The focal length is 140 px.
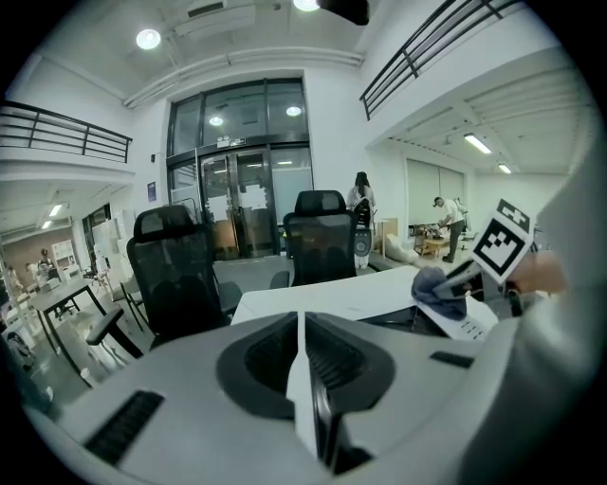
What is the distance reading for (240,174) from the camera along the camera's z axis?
9.222 ft

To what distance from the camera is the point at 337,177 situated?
108.96 inches

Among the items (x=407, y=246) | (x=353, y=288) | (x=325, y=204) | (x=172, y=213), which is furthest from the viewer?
(x=407, y=246)

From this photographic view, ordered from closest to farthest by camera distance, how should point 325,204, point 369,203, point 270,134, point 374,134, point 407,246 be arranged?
point 325,204 < point 369,203 < point 374,134 < point 270,134 < point 407,246

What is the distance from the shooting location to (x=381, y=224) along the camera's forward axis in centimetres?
268.0

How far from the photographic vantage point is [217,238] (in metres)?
3.05

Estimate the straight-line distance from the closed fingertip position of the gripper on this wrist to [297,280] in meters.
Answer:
0.88

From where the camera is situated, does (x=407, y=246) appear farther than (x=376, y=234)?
Yes

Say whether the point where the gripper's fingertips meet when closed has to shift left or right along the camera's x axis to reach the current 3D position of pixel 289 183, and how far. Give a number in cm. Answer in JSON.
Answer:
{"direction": "left", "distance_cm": 25.7}

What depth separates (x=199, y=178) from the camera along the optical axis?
2679 millimetres

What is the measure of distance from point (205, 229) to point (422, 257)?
162.85 inches

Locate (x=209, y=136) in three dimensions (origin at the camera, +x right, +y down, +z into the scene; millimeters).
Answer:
(-2118, -2448, 2515)

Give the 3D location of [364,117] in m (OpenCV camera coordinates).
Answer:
(1.432, -2.826, 2.466)

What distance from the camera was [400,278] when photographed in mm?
462

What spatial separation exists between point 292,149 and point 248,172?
43.58 inches

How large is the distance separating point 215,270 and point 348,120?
4262 millimetres

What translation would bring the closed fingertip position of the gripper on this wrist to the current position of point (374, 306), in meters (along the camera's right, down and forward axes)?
(0.194, 0.124, 0.244)

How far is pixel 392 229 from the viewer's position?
3.05m

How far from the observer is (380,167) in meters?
2.79

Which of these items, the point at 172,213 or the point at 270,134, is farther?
the point at 270,134

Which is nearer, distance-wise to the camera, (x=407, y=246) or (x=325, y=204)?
(x=325, y=204)

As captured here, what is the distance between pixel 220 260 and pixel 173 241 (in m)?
2.86

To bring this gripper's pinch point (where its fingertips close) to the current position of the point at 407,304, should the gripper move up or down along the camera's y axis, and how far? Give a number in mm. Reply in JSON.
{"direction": "down", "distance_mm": 121}

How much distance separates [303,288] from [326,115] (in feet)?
11.55

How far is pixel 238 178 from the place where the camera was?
9.268 feet

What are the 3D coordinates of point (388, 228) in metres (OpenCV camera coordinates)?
(2.004, -0.322, 2.993)

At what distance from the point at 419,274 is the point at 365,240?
2.02 metres
